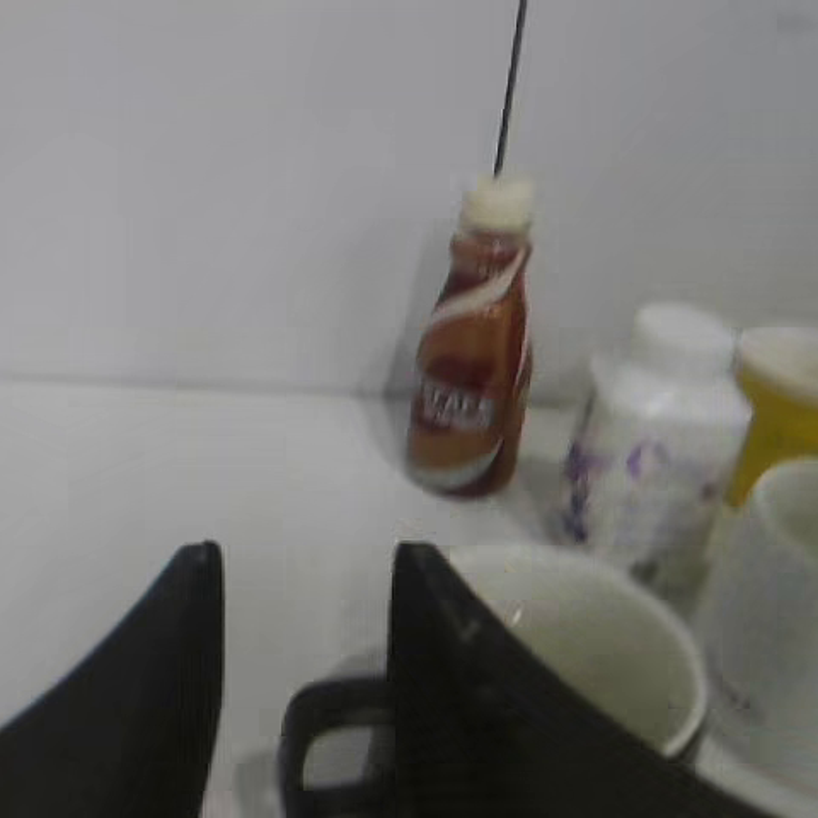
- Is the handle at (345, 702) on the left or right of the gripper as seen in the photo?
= right
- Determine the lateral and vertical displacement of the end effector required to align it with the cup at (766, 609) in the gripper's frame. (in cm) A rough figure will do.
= right by 15, down by 9
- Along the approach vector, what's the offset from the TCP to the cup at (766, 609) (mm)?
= 135
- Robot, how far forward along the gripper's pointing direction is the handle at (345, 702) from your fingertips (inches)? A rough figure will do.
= 3
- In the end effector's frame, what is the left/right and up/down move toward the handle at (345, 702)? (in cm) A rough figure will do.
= right by 1, down by 9
